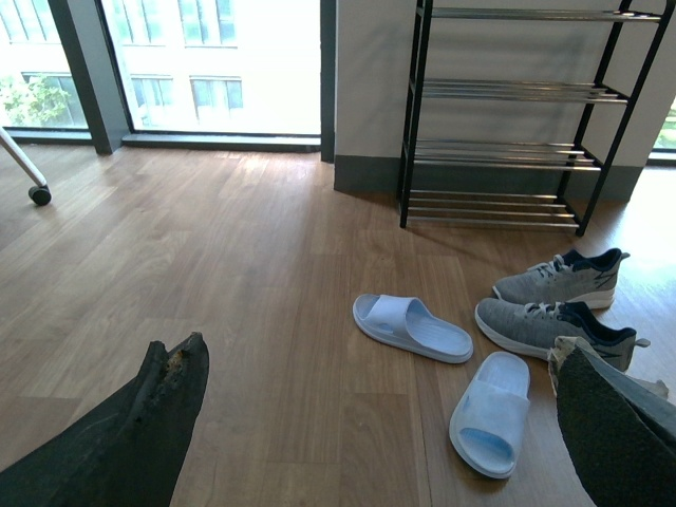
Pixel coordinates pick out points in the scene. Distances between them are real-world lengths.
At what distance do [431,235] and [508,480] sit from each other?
2.110 ft

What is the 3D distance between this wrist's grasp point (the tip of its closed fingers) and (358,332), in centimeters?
71.0

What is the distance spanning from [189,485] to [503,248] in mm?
842

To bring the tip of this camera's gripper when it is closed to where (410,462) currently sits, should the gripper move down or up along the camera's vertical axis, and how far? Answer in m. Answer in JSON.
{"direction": "down", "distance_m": 0.265}

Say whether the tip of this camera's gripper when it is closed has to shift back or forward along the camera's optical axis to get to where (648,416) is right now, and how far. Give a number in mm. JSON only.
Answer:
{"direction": "back", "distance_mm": 30}

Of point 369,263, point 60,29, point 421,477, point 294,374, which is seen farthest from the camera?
point 60,29

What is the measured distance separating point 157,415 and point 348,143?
48.20 inches

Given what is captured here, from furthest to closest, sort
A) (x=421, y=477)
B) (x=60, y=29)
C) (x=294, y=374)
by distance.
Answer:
(x=60, y=29), (x=294, y=374), (x=421, y=477)

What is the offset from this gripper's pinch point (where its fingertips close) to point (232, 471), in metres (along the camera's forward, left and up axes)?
(0.480, 0.154, -0.273)

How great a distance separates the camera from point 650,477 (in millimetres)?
70

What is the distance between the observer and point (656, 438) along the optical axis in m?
0.069

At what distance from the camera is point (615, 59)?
103.0cm

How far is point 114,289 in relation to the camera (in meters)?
0.909

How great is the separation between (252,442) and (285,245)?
53.8 centimetres

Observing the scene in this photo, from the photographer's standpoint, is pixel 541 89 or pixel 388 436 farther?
pixel 541 89

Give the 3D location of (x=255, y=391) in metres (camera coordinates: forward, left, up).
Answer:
(0.691, 0.135, -0.216)

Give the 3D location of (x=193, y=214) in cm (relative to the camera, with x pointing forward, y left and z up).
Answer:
(120.2, 41.0, 12.7)

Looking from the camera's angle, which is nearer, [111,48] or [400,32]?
[400,32]

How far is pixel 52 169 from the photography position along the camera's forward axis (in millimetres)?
1478

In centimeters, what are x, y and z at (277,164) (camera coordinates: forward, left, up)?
(152.4, 21.8, 34.4)

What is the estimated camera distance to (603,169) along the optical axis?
42.66 inches

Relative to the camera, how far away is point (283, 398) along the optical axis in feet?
2.230

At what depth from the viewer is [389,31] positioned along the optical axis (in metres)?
1.052

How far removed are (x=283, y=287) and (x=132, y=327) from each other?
30.6cm

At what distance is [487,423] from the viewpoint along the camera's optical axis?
23.44 inches

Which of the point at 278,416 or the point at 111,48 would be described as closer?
the point at 278,416

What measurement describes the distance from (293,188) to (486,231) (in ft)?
1.985
